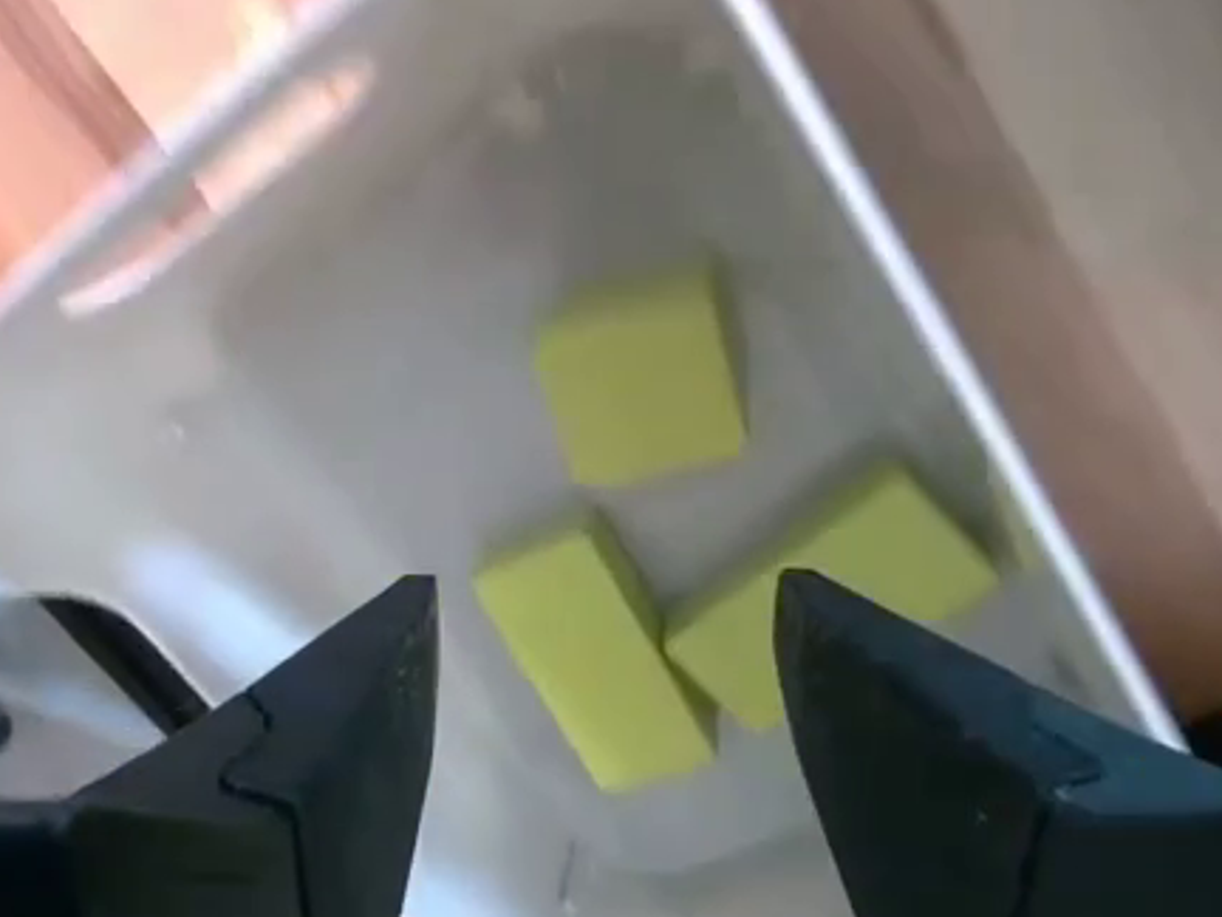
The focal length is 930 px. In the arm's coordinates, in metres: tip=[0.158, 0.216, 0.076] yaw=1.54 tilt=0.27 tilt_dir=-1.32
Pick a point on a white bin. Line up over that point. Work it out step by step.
White bin: pixel (213, 437)
Where the gripper would land: (681, 412)
Gap right in the picture ≈ -0.106 m
Gap up in the picture ≈ -0.023 m
Picture right, in the arm's axes = (cos(yaw), sin(yaw)) = (cos(1.54), sin(1.54)) = (0.031, 1.000)
Picture up, in the arm's axes = (-sin(yaw), cos(yaw)) = (-1.000, 0.031)
Move = gap right × picture right + gap up × picture up = -0.106 × (0.031, 1.000) + (-0.023) × (-1.000, 0.031) = (0.020, -0.107) m
New position = tip + move = (0.158, 0.216) + (0.020, -0.107) = (0.178, 0.109) m
Length of the move = √(0.020² + (-0.107)²) = 0.109 m
Lined up already (within 0.02 m)? 0.109 ≥ 0.02, so no
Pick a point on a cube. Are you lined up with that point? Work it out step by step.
Cube: pixel (635, 349)
Where the gripper would land: (681, 412)
Gap right in the picture ≈ -0.009 m
Gap up in the picture ≈ 0.011 m
Picture right, in the arm's axes = (cos(yaw), sin(yaw)) = (cos(1.54), sin(1.54)) = (0.031, 1.000)
Picture up, in the arm's axes = (-sin(yaw), cos(yaw)) = (-1.000, 0.031)
Move = gap right × picture right + gap up × picture up = -0.009 × (0.031, 1.000) + 0.011 × (-1.000, 0.031) = (-0.011, -0.009) m
New position = tip + move = (0.158, 0.216) + (-0.011, -0.009) = (0.147, 0.207) m
Length of the move = √((-0.011)² + (-0.009)²) = 0.014 m
Lined up (within 0.02 m)? 0.014 < 0.02, so yes
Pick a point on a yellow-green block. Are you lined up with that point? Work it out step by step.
Yellow-green block: pixel (558, 590)
Where the gripper would land: (681, 412)
Gap right in the picture ≈ -0.025 m
Gap up in the picture ≈ -0.048 m
Picture right, in the arm's axes = (cos(yaw), sin(yaw)) = (cos(1.54), sin(1.54)) = (0.031, 1.000)
Picture up, in the arm's axes = (-sin(yaw), cos(yaw)) = (-1.000, 0.031)
Move = gap right × picture right + gap up × picture up = -0.025 × (0.031, 1.000) + (-0.048) × (-1.000, 0.031) = (0.047, -0.026) m
New position = tip + move = (0.158, 0.216) + (0.047, -0.026) = (0.205, 0.190) m
Length of the move = √(0.047² + (-0.026)²) = 0.054 m
Lined up (within 0.02 m)? 0.054 ≥ 0.02, so no
